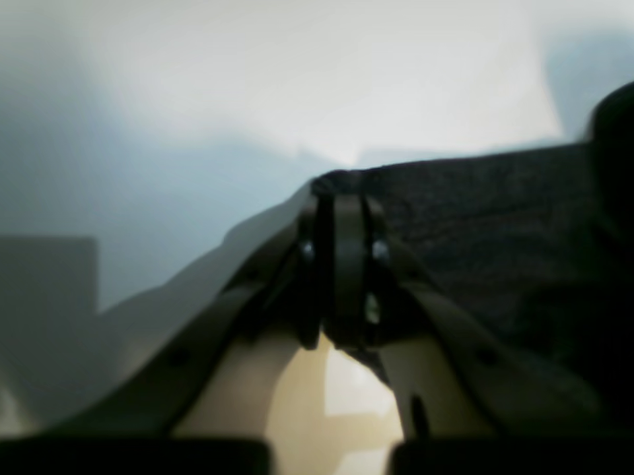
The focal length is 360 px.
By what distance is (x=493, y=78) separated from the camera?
14.5cm

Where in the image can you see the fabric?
(502,225)

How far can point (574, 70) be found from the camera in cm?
14.9

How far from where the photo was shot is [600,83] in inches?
5.95

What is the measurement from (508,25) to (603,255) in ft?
0.35

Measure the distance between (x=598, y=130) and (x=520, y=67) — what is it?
0.148 ft

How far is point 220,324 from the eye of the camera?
0.07 m

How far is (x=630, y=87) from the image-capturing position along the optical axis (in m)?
0.15

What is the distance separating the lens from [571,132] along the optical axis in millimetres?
148

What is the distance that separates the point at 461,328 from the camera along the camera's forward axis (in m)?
0.07

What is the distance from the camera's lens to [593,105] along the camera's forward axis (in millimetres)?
150

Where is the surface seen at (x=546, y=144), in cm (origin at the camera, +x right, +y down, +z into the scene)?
(9.8, -3.9, 14.7)

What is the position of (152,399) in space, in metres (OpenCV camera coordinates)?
(-0.024, 0.024, 0.054)

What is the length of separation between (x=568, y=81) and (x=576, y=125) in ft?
0.06

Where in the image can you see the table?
[172,98]
